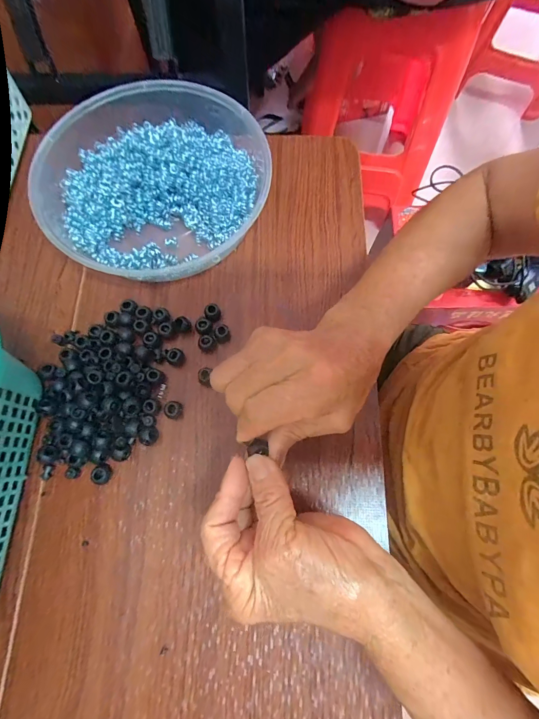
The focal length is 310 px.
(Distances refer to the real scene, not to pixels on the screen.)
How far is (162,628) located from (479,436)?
10.64 inches

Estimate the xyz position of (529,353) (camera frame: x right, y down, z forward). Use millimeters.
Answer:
(161, -3, 198)

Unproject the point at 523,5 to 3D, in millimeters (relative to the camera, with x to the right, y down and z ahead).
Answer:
(901, -1257, 1175)

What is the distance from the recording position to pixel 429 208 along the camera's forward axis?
27.0 centimetres

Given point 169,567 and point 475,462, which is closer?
point 475,462

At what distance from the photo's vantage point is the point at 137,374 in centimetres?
27.4

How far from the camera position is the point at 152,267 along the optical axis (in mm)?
307

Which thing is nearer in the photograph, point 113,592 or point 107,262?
point 113,592

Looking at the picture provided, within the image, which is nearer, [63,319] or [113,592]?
[113,592]

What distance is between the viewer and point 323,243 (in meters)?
0.332

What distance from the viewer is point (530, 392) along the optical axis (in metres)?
0.193

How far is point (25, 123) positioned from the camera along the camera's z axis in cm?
36.9

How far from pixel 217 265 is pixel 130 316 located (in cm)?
9.9

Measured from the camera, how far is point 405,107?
953 millimetres

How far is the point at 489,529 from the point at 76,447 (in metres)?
0.299

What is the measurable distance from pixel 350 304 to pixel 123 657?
1.015ft

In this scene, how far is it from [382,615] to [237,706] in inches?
6.14

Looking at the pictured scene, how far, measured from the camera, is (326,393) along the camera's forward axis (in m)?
0.164

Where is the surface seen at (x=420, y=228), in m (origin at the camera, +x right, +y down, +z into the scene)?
(0.122, -0.106, 0.260)

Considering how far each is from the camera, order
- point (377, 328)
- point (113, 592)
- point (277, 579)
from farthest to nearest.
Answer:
point (113, 592) > point (377, 328) > point (277, 579)

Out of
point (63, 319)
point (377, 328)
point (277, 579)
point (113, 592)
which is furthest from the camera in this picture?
point (63, 319)

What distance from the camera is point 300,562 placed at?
0.512ft

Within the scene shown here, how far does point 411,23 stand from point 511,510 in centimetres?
73.5
